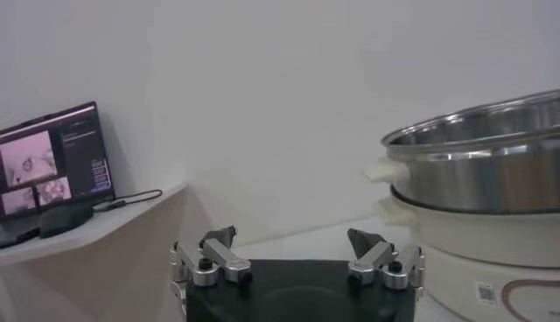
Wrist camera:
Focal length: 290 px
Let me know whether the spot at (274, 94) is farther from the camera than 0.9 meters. no
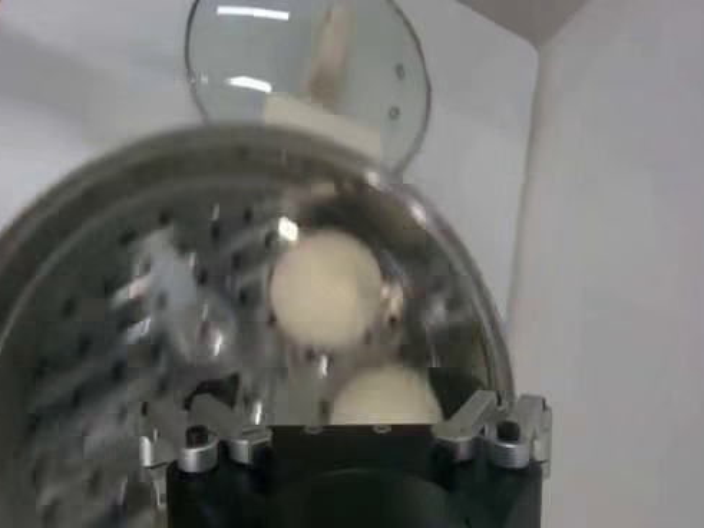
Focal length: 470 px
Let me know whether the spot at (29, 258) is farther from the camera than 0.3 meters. no
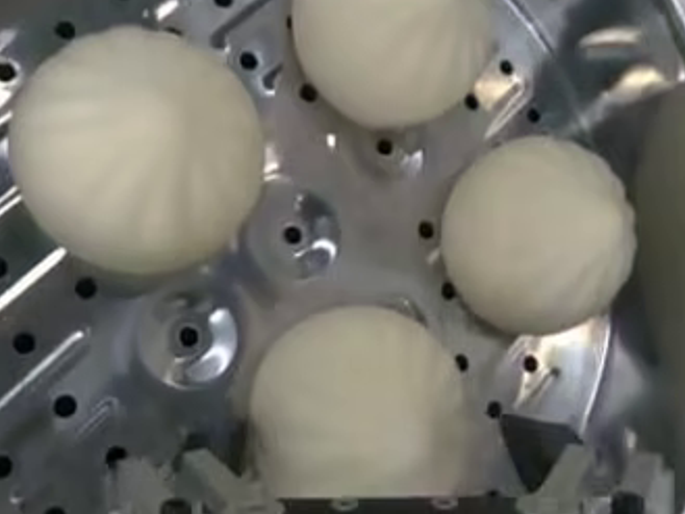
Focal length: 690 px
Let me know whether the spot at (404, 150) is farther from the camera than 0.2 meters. yes
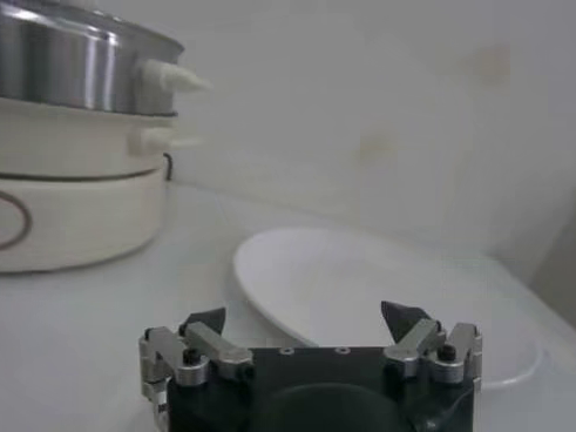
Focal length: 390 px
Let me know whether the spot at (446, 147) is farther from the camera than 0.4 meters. yes
